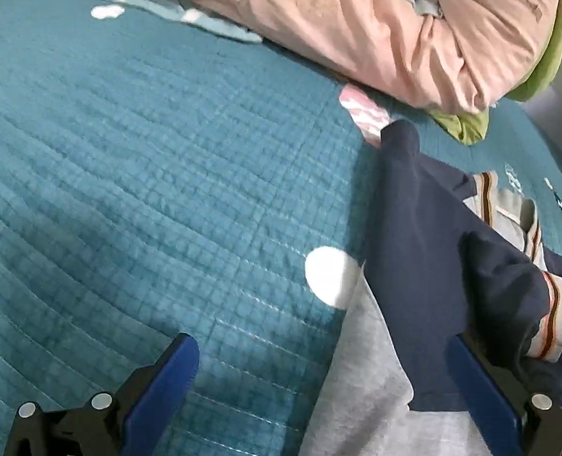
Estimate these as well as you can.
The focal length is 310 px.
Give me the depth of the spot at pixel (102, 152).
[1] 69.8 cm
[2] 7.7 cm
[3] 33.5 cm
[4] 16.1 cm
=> [4]
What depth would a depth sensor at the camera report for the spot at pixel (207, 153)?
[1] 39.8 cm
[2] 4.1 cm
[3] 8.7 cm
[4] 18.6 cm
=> [4]
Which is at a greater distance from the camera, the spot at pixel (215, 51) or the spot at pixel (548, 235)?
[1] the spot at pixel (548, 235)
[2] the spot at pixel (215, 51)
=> [1]
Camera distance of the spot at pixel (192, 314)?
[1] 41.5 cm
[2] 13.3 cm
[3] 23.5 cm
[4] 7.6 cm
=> [2]
